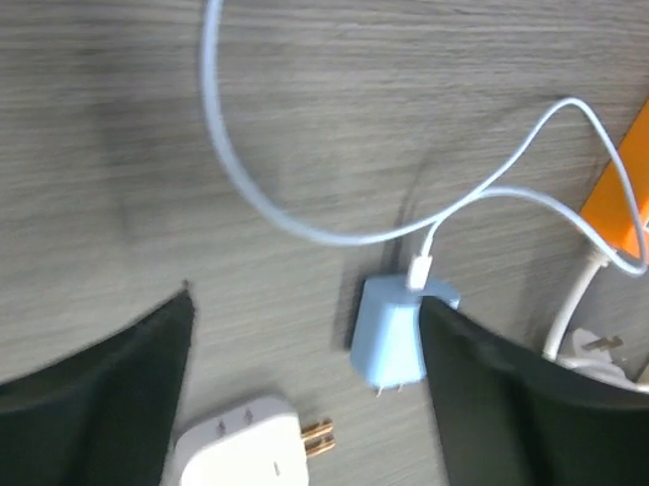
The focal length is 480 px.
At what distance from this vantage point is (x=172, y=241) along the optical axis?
0.566 ft

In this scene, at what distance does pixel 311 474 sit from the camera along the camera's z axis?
0.859ft

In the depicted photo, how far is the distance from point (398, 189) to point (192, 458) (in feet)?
0.47

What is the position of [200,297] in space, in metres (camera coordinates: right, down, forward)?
(-0.048, 0.021, 0.187)

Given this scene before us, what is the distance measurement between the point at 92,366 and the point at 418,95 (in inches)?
6.18

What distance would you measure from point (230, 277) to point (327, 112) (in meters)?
0.07

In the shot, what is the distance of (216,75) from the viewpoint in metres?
0.16

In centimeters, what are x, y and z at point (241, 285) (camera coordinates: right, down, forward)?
(-3.3, 1.7, 19.3)

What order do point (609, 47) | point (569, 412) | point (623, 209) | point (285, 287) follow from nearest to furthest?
point (569, 412) → point (285, 287) → point (609, 47) → point (623, 209)

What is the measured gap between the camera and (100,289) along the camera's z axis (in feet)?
0.55

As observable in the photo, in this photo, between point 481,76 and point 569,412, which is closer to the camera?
point 569,412

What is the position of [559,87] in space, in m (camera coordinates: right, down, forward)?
(0.112, -0.074, 0.228)

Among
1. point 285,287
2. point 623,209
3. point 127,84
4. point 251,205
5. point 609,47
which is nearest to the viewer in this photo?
point 127,84

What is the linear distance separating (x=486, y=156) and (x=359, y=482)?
20.0cm

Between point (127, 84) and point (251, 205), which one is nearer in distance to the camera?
point (127, 84)

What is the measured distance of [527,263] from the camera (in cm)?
27.2

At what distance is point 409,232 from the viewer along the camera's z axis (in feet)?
0.73

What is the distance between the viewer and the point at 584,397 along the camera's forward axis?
0.231ft

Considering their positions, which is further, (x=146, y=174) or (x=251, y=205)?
(x=251, y=205)

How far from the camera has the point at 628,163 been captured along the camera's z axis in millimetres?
260

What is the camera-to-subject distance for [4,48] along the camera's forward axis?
129mm

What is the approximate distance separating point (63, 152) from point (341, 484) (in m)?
0.23
